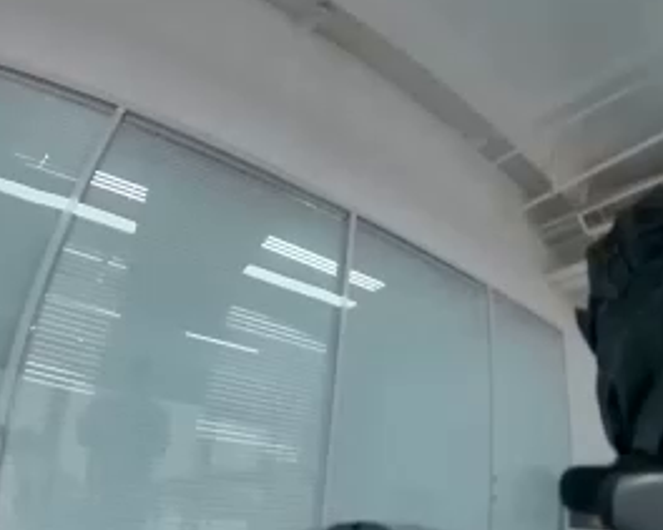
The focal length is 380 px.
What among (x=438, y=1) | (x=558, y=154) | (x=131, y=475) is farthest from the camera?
(x=558, y=154)

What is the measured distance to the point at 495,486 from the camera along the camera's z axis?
2.097 metres

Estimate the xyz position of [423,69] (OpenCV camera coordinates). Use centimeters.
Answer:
(70.1, -155.1, 287.0)

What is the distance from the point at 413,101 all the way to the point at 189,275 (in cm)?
249.9

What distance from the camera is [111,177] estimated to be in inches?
58.67

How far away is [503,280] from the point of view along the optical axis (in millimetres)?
2965

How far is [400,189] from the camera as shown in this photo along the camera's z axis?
2.572 metres

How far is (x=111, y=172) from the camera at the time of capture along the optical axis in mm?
1497

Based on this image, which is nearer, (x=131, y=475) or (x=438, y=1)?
(x=131, y=475)

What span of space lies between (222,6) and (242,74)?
2.137 ft

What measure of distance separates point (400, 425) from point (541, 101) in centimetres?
276.0

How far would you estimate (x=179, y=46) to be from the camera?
1985 mm

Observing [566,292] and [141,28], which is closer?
[141,28]

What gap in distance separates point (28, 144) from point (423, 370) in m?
2.229

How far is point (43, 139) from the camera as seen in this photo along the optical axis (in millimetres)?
1362

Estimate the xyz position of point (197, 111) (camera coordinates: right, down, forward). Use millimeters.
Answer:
(-674, -797, 1874)

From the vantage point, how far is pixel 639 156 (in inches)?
116.09

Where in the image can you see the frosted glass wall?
(154, 357)
